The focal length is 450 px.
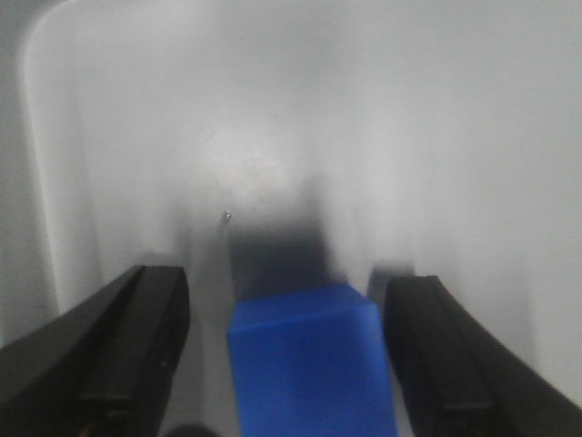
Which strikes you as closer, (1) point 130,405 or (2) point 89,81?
(1) point 130,405

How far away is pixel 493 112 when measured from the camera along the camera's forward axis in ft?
0.491

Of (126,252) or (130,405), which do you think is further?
(126,252)

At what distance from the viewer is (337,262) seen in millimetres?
143

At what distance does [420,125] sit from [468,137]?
0.65 inches

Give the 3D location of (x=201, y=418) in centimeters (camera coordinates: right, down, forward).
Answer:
(-2.4, 6.7, 13.9)

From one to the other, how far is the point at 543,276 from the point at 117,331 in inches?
5.24

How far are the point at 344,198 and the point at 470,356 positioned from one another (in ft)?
0.214

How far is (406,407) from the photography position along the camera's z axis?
0.102 m

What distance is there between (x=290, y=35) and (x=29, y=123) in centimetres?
8.4

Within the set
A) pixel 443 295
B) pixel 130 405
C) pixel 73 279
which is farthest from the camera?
pixel 73 279

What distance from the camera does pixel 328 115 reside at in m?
0.144

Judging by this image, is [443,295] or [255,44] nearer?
[443,295]

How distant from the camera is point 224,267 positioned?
13.9cm

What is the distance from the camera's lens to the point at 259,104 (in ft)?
0.465

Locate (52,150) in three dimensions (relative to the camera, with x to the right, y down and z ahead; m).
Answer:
(-0.068, -0.015, 0.136)

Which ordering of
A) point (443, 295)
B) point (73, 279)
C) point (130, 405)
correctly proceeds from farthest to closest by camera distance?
point (73, 279) → point (443, 295) → point (130, 405)

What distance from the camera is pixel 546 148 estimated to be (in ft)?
0.496

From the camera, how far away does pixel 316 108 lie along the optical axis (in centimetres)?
14.4

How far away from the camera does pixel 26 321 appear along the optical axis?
13.2 centimetres

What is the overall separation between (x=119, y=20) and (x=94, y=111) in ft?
0.095

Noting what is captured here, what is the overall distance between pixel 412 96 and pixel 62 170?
112 mm

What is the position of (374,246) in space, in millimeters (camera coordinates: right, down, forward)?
(30, 15, 145)
